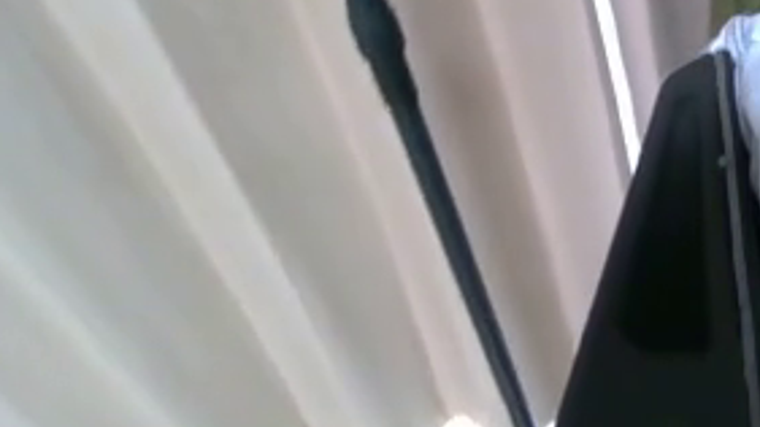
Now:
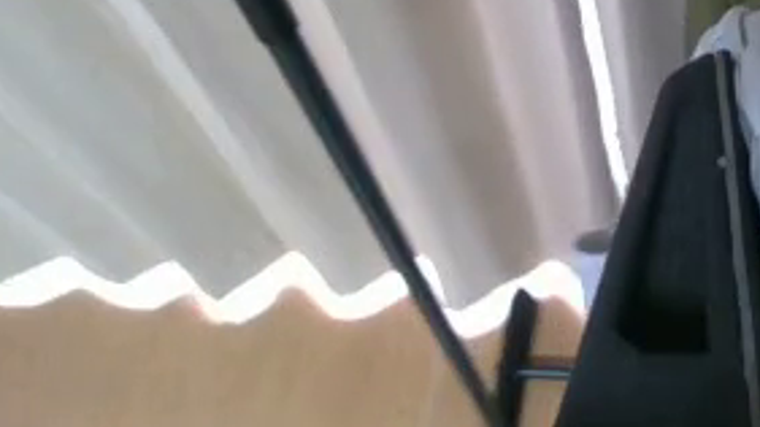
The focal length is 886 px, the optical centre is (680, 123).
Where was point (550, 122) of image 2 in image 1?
[589, 224]
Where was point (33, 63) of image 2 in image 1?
[102, 254]
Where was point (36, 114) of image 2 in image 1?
[99, 311]
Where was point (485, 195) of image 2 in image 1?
[528, 325]
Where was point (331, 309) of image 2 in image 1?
out of view
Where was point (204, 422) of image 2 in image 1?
out of view
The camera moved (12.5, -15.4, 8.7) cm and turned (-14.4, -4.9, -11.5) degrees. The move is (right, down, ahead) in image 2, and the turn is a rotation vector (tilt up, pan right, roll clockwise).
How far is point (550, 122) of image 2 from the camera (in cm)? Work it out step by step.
Match in image 1: (589, 224)
Lens distortion: small
Without the rotation = (589, 224) rotated by (14.4, 4.9, 11.5) degrees = (669, -11)
Shift in y = -11 - 122 = -133 px
Pixels from centre = -11 - 123 = -134 px
Depth = (focal length * move down - pixels from centre * move ahead) / shift = (886 * (-15.4) - (-134) * 8.7) / (-133) = (-13644.4 - (-1165.8)) / (-133) = -12478.6 / (-133) = 93.8 cm
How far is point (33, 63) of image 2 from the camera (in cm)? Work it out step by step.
Match in image 1: (102, 254)
Lens distortion: small
Without the rotation = (102, 254) rotated by (14.4, 4.9, 11.5) degrees = (207, -76)
Shift in x = 207 - 33 = 174 px
Pixels from centre = 207 - 680 = -473 px
Depth = (focal length * move right - pixels from centre * move ahead) / shift = (886 * 12.5 - (-473) * 8.7) / 174 = (11075 - (-4115.1)) / 174 = 15190.1 / 174 = 87.3 cm
